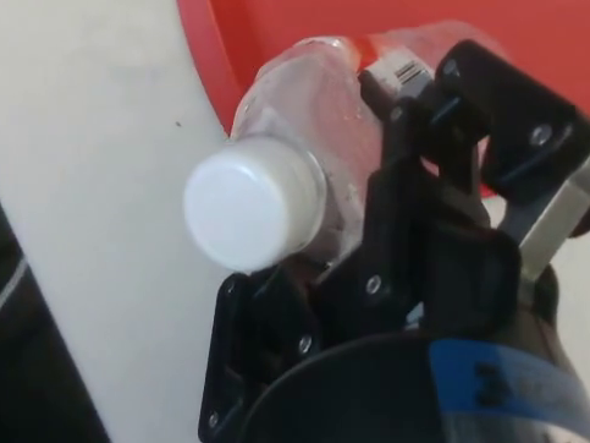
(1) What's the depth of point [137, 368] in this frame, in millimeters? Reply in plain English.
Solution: The camera sees point [137, 368] at a depth of 586 millimeters.
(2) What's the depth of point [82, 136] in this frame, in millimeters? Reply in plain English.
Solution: The camera sees point [82, 136] at a depth of 520 millimeters.
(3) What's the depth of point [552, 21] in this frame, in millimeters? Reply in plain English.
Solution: The camera sees point [552, 21] at a depth of 426 millimeters.
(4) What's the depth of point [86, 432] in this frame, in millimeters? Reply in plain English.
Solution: The camera sees point [86, 432] at a depth of 1580 millimeters.
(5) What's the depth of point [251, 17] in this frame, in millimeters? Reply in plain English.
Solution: The camera sees point [251, 17] at a depth of 458 millimeters.
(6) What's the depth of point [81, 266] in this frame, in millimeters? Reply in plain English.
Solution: The camera sees point [81, 266] at a depth of 560 millimeters.
